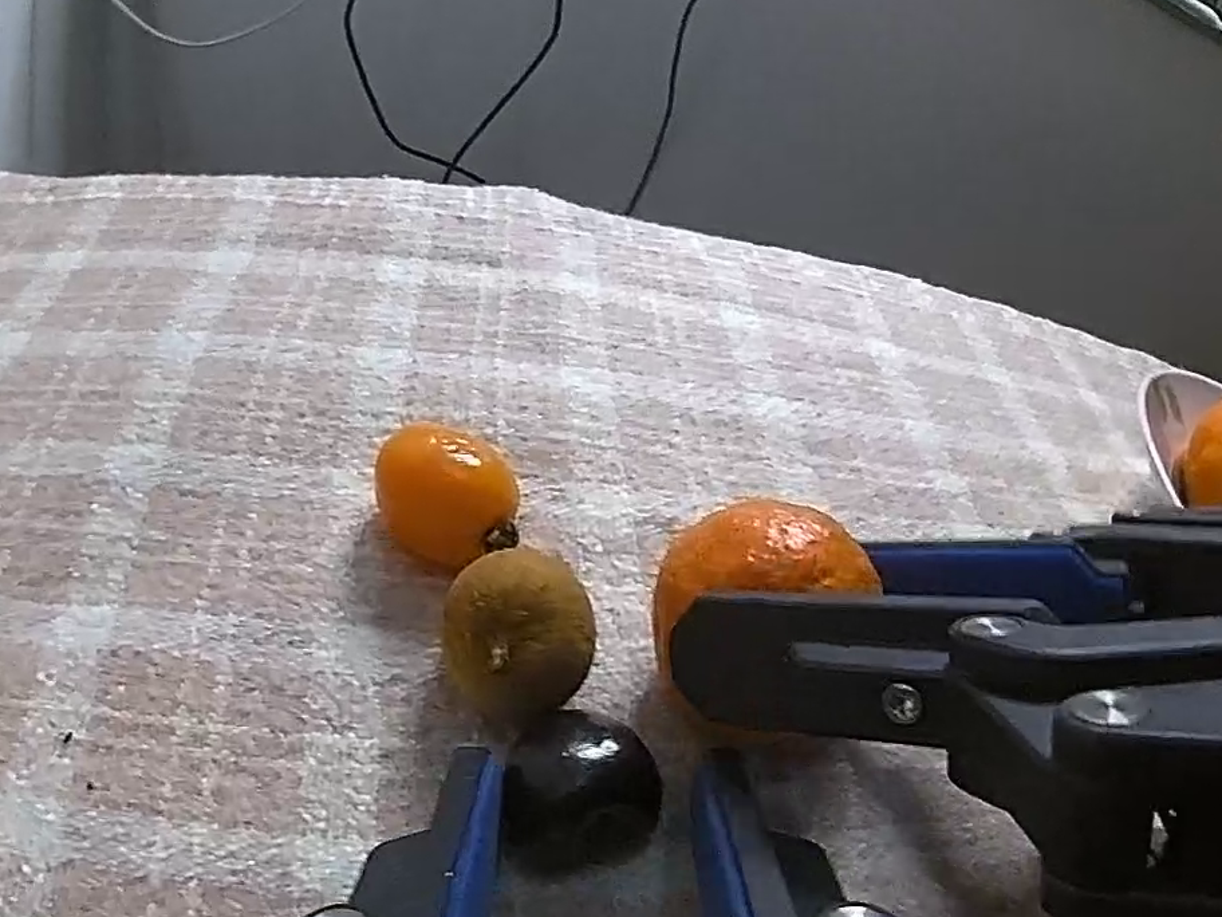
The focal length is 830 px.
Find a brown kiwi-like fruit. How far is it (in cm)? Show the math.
Pixel: (520, 633)
Endpoints: (483, 556), (552, 709)
Apparent size = √((552 - 483)² + (709 - 556)²) = 168 px
Actual size ≈ 2.6 cm
Depth = focal length · actual size / apparent size = 830 · 2.6 / 168 = 12.8 cm
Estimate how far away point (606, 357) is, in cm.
20.2
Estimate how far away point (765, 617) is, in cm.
10.8
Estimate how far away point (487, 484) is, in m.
0.14
